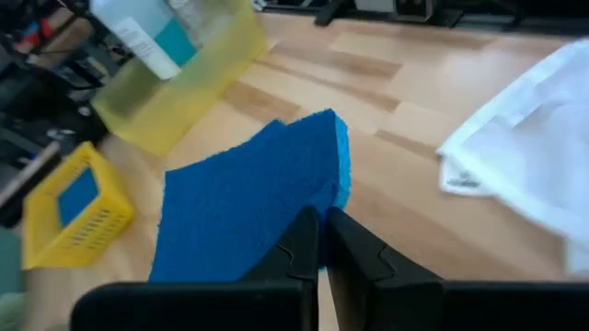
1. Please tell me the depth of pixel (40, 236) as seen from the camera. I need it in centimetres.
around 35.6 cm
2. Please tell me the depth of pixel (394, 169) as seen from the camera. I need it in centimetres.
around 24.2 cm
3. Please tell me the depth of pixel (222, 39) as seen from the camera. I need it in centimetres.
around 39.7 cm
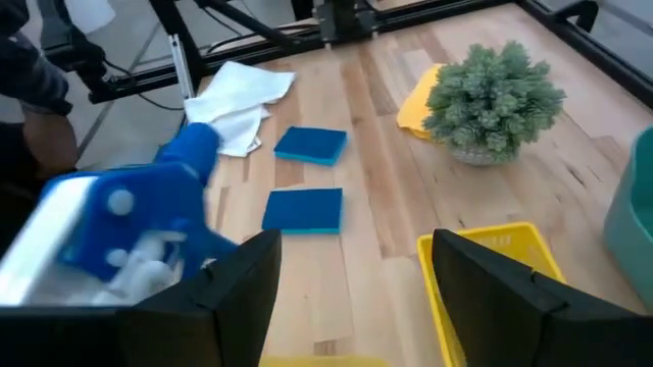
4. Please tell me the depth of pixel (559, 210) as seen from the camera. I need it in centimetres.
around 38.7 cm
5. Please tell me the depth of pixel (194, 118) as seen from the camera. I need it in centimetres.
around 59.5 cm
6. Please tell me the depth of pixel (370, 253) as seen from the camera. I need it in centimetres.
around 39.9 cm
